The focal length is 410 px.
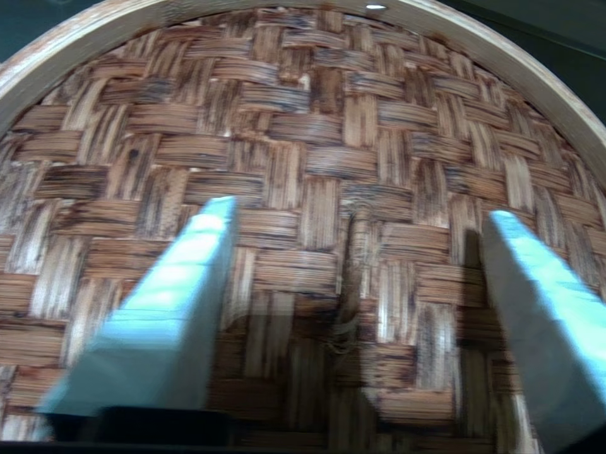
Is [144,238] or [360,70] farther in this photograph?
[360,70]

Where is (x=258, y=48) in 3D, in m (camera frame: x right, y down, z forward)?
(-0.018, -0.075, 0.175)

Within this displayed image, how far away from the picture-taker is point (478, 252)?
144mm

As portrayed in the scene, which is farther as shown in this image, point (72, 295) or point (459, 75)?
point (459, 75)

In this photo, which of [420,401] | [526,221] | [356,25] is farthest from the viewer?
[356,25]

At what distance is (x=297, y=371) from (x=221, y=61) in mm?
124

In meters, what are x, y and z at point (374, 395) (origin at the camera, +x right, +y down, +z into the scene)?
(0.022, 0.051, 0.123)

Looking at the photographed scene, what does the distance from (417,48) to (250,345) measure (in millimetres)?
154

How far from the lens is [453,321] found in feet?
0.440

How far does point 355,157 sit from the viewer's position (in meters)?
0.152

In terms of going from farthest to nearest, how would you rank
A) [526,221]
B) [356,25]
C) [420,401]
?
[356,25] > [526,221] > [420,401]

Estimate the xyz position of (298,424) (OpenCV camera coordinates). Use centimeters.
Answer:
(-0.1, 5.8, 11.9)

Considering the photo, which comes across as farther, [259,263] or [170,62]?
[170,62]

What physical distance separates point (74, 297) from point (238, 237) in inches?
2.07

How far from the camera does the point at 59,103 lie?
16.1 cm

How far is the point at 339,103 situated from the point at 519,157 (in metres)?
0.079

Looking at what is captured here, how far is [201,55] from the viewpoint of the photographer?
0.172m

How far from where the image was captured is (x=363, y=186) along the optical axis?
5.80 inches

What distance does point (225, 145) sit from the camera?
150 mm

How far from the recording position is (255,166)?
0.147m

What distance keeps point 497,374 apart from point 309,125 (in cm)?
11.0

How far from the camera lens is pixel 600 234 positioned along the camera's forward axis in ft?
0.537

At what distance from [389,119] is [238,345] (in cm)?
10.2
